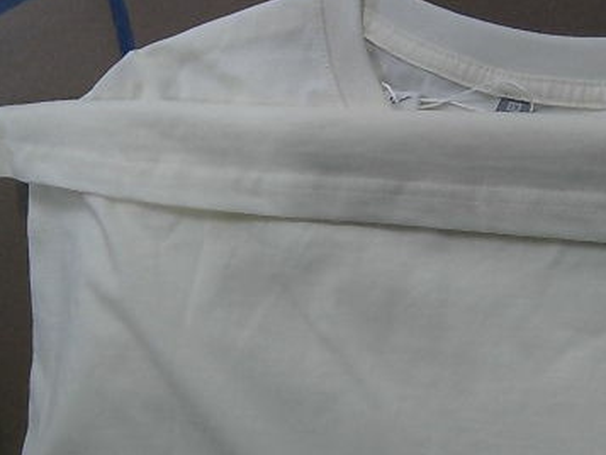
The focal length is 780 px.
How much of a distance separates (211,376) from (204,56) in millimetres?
157

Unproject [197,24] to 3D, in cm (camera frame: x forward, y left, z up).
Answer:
(39.6, 5.2, 10.1)

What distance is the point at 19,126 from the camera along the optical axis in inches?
17.42

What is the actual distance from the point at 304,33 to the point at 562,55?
118mm

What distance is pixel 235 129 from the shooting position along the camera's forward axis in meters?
0.38

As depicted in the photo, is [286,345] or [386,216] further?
[286,345]

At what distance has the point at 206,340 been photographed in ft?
1.29

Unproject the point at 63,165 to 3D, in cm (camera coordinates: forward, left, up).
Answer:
(43.2, 12.7, 3.3)

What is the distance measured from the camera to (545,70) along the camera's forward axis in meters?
0.32

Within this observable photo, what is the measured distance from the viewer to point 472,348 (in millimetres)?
331

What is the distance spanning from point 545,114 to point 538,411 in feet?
0.40

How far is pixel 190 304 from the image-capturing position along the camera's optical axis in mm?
397

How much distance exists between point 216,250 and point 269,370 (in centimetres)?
6.4

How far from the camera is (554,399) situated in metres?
0.32

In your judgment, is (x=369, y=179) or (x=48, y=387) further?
(x=48, y=387)

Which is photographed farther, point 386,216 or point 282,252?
point 282,252

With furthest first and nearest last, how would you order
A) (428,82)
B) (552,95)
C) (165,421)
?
(165,421), (428,82), (552,95)

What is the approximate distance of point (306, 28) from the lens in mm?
363

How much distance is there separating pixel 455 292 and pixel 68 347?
21.8 cm

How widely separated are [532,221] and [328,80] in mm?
113

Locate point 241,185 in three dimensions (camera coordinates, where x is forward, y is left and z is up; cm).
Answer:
(38.0, 2.9, 2.0)

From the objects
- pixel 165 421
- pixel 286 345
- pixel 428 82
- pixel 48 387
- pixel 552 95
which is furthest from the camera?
pixel 48 387

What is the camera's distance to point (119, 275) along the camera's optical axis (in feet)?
1.37
